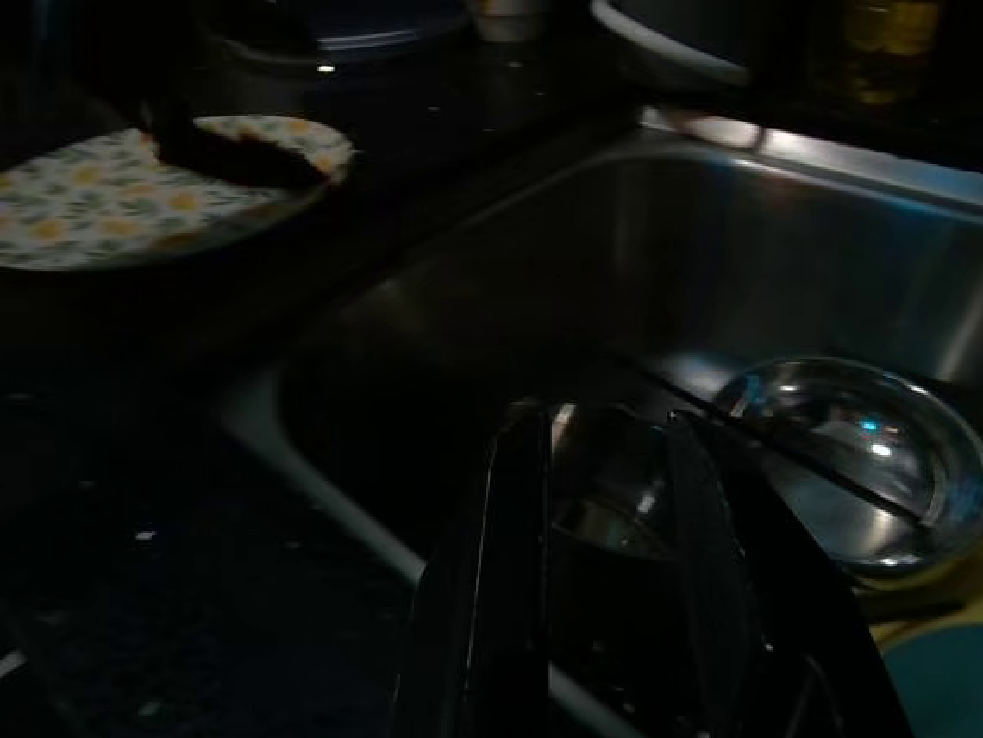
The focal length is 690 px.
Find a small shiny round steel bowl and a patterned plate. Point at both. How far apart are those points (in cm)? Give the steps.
Small shiny round steel bowl: pixel (852, 416), depth ≈ 45.3 cm
Patterned plate: pixel (93, 204), depth ≈ 36.0 cm
Offset across the image ≈ 45.5 cm
Depth offset = 45.3 − 36.0 = 9.3 cm
Distance = √(offset across the image² + depth offset²) = √(45.5² + 9.3²) = 46.4 cm
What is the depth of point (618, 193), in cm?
49.8
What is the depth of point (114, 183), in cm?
37.8
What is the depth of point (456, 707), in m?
0.06
